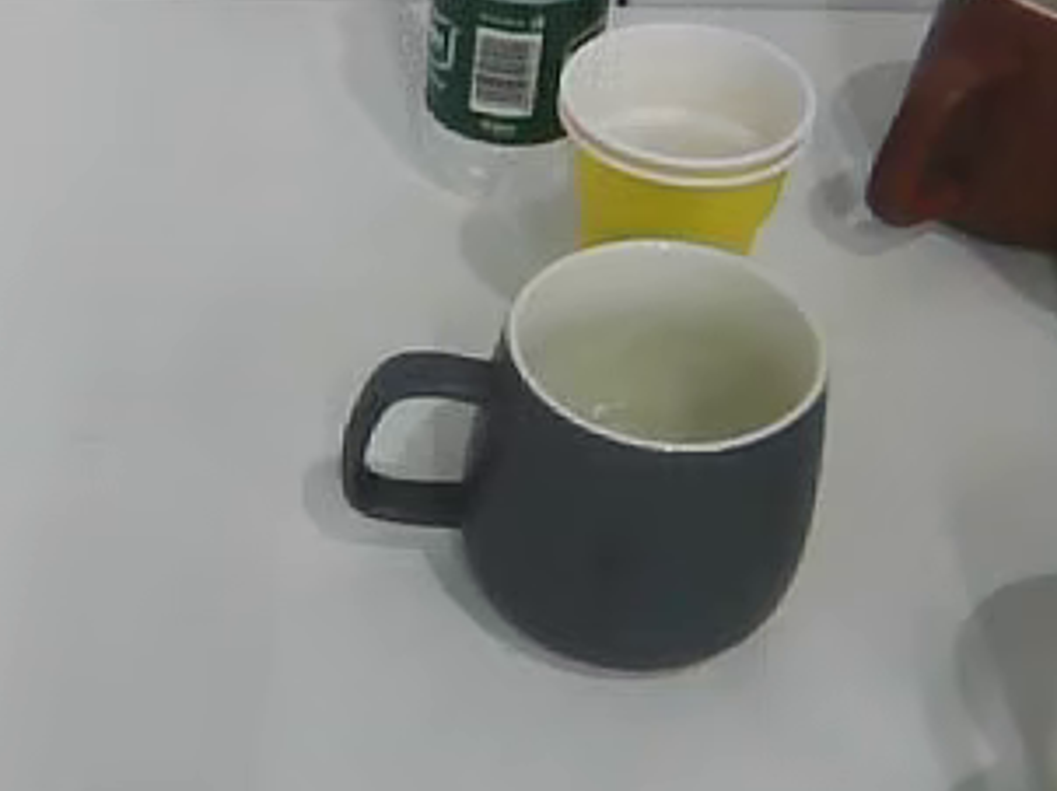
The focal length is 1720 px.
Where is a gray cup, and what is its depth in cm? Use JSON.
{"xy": [635, 446], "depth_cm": 39.0}
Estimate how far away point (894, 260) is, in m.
0.570
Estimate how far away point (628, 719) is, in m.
0.435
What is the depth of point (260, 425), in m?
0.511
